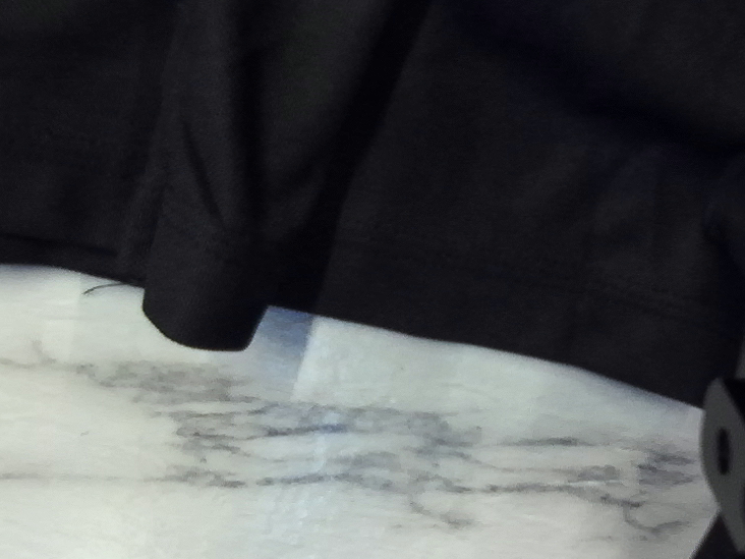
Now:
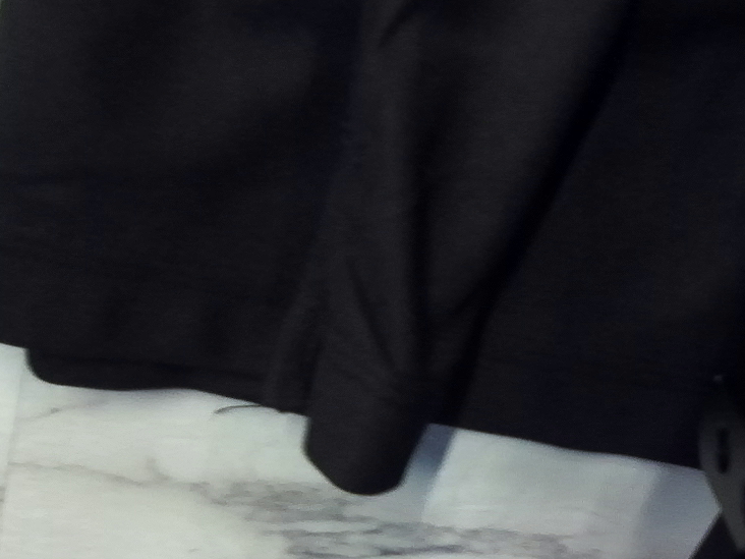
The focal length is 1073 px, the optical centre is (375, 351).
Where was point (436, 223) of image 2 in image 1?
[281, 86]
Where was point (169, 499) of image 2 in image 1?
[56, 382]
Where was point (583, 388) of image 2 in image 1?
[447, 259]
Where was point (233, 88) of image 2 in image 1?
out of view
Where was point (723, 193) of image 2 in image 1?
[567, 60]
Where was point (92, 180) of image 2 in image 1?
out of view
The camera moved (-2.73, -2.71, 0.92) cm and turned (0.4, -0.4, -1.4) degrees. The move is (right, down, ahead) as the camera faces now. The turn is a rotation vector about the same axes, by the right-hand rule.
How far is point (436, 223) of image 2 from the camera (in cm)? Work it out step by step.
Same point in image 1: (281, 86)
Lens distortion: small
Corrected for the turn = (281, 86) rotated by (-0.4, 0.4, 1.4) degrees = (295, 92)
Shift in x = 295 - 436 = -141 px
Pixels from centre = 295 - 375 = -80 px
Depth = (focal length · move right - pixels from centre · move ahead) / shift = (1073 · (-2.73) - (-80) · 0.92) / (-141) = (-2929.29 - (-73.6)) / (-141) = -2855.69 / (-141) = 20.3 cm
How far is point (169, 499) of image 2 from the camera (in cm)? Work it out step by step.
Same point in image 1: (56, 382)
Lens distortion: small
Corrected for the turn = (56, 382) rotated by (-0.4, 0.4, 1.4) degrees = (63, 382)
Shift in y = 382 - 499 = -117 px
Pixels from centre = 382 - 351 = 31 px
Depth = (focal length · move down - pixels from centre · move ahead) / shift = (1073 · (-2.71) - 31 · 0.92) / (-117) = (-2907.83 - 28.52) / (-117) = -2936.35 / (-117) = 25.1 cm
